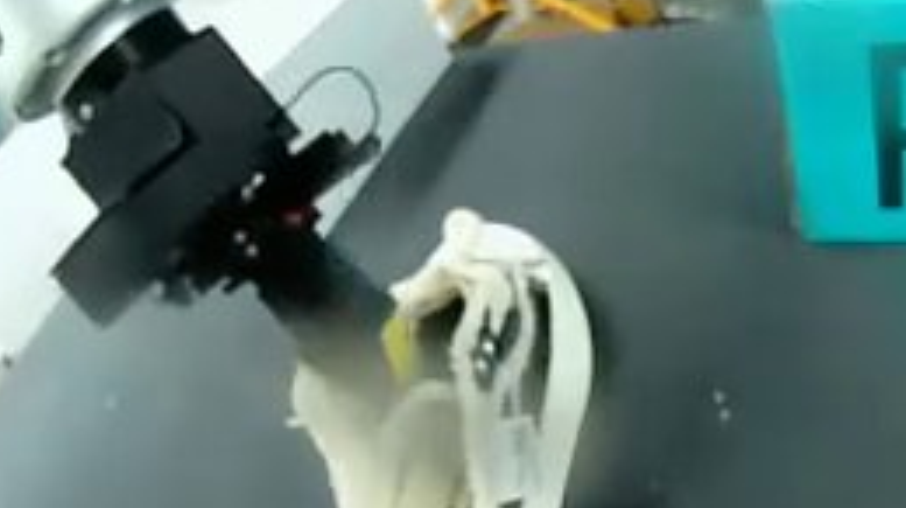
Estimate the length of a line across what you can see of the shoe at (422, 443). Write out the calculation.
True size: about 12.5 cm
Edge pixels: (299, 419), (566, 472)
Apparent size = sqrt((566 - 299)^2 + (472 - 419)^2) = 272 px
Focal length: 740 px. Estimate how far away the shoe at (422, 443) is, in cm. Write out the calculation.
Depth = focal length * true size / apparent size = 740 * 12.5 / 272 = 34.0 cm
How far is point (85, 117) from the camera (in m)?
0.24
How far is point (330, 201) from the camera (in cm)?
59.9
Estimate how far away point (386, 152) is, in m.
0.66
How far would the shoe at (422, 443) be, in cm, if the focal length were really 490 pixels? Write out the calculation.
Depth = focal length * true size / apparent size = 490 * 12.5 / 272 = 22.5 cm
